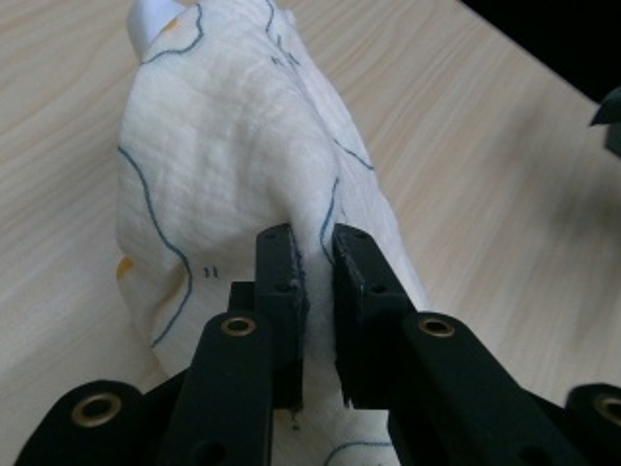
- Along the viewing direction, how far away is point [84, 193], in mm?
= 179
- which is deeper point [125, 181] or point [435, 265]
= point [435, 265]
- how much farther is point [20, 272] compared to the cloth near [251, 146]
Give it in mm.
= 53
